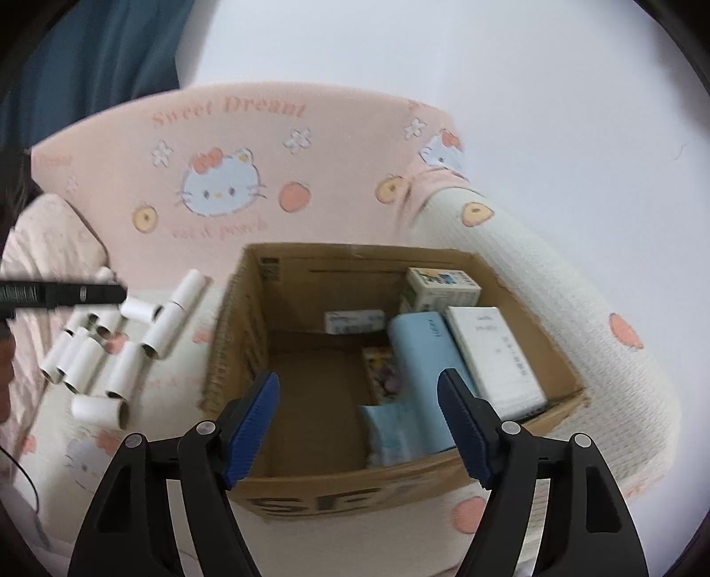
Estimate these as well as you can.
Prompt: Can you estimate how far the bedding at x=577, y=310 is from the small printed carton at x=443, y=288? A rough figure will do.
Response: Approximately 0.16 m

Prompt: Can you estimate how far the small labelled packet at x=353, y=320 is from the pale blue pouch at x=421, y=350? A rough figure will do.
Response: Approximately 0.12 m

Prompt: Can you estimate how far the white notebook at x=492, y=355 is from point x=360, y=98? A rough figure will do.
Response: Approximately 0.56 m

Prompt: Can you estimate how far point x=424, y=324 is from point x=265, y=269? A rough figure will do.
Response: Approximately 0.19 m

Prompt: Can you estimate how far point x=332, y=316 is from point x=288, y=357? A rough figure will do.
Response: Approximately 0.10 m

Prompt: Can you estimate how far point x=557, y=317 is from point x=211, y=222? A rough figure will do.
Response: Approximately 0.65 m

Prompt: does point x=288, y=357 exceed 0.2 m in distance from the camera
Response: Yes

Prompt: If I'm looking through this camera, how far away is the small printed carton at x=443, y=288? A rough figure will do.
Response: Approximately 0.32 m

